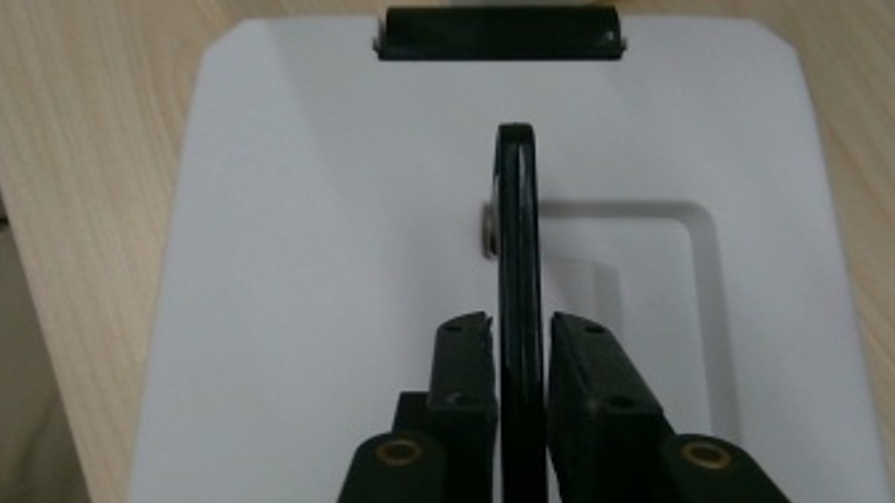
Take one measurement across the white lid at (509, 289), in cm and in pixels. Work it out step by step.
Physical size: about 17.5 cm
Edge pixels: (161, 296), (848, 284)
Size in pixels = sqrt((848 - 161)^2 + (296 - 284)^2) = 687 px
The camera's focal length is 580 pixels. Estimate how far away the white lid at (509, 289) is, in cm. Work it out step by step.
Distance from the camera = focal length * physical size / size in pixels = 580 * 17.5 / 687 = 14.8 cm
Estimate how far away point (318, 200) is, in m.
0.151
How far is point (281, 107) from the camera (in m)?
0.158
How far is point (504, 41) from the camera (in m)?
0.162
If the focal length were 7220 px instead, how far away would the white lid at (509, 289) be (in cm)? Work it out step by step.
Distance from the camera = focal length * physical size / size in pixels = 7220 * 17.5 / 687 = 183.9 cm
